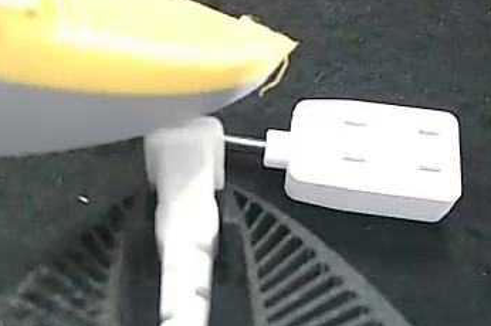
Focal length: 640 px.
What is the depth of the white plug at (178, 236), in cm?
11.5
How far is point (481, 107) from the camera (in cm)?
21.9
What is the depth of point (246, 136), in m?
0.211
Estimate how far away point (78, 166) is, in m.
0.203
